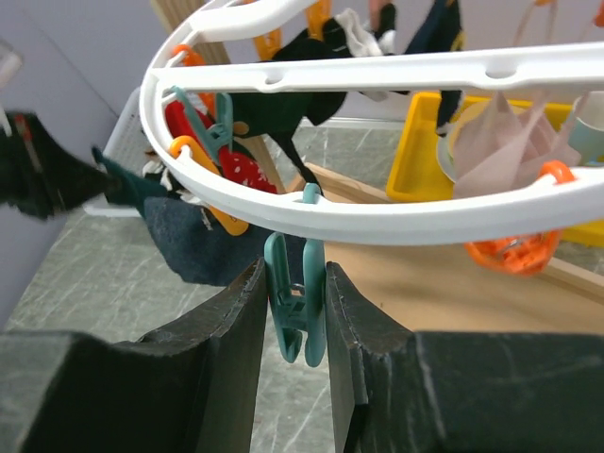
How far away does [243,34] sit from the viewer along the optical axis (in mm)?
248

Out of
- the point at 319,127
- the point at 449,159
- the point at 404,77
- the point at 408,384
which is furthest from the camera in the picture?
the point at 319,127

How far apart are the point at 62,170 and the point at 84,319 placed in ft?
1.416

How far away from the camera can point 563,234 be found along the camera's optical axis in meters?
0.560

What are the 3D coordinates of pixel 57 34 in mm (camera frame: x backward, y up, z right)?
(-783, 405, -538)

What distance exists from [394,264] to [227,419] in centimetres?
55.6

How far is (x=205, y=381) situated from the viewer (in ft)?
0.209

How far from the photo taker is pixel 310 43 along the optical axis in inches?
11.00

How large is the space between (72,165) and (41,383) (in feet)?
1.363

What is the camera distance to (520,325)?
52.9 cm

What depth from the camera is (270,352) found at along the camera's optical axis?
586 millimetres

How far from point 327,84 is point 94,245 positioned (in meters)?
0.758

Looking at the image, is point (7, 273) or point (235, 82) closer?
point (235, 82)

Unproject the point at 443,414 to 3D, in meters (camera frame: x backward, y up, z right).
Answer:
(-0.029, -0.015, 0.011)

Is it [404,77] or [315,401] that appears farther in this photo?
[315,401]

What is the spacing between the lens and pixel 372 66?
168mm

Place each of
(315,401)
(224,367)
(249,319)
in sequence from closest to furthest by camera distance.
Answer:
(224,367), (249,319), (315,401)

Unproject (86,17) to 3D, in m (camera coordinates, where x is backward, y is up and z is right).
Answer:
(-0.729, 0.411, -0.443)

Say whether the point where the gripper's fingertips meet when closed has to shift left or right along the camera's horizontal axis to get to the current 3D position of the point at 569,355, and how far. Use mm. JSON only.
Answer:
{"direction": "right", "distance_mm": 28}

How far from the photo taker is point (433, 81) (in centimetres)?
15.9

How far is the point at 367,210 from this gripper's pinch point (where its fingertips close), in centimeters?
4.3

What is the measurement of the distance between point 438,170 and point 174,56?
1.773 feet

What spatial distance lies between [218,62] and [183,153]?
0.256 meters

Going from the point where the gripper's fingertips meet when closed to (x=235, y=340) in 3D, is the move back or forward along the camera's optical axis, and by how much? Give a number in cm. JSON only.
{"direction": "back", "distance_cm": 6.3}

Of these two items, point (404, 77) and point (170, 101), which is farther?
point (170, 101)

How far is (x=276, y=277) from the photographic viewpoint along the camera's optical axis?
13.9 cm

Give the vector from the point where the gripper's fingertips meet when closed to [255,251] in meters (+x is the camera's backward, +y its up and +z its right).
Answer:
(-0.084, 0.001, -0.028)
